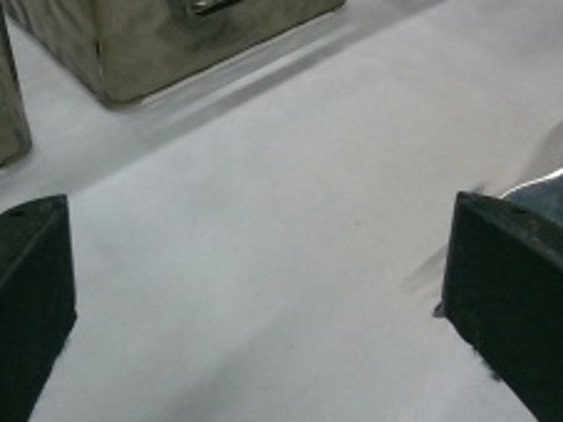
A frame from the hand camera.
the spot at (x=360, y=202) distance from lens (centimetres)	20.1
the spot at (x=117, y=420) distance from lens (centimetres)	13.8
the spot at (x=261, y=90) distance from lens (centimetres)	23.3
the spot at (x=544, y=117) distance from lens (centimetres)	25.1
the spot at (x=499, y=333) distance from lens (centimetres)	9.0
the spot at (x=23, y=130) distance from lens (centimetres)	17.9
